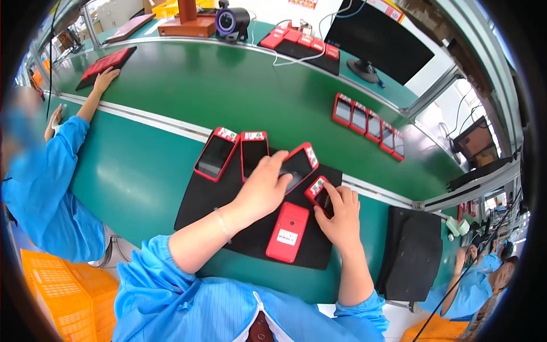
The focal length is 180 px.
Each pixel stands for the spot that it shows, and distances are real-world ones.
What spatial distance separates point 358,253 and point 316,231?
0.352ft

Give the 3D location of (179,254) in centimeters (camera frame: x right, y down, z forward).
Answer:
(-13.6, 13.2, 22.0)

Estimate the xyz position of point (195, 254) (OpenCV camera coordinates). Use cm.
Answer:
(-11.0, 13.0, 22.5)

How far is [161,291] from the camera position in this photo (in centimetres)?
16.1

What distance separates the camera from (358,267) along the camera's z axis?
271 millimetres

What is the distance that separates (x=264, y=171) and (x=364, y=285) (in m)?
0.316

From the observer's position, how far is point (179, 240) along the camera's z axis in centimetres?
23.1

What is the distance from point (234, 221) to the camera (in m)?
0.250

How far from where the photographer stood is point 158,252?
0.206m

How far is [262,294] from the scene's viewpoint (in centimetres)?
21.8

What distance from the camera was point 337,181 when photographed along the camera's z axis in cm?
42.0

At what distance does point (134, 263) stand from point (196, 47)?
3.190 feet

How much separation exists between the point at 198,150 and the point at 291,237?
29.3cm

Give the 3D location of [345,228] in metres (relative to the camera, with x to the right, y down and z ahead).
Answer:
(0.148, 0.116, 0.296)

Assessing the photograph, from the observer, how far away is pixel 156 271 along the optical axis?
180mm

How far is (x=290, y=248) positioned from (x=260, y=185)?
15.4 cm

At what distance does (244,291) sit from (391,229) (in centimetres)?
42.1

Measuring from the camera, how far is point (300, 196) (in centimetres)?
38.6
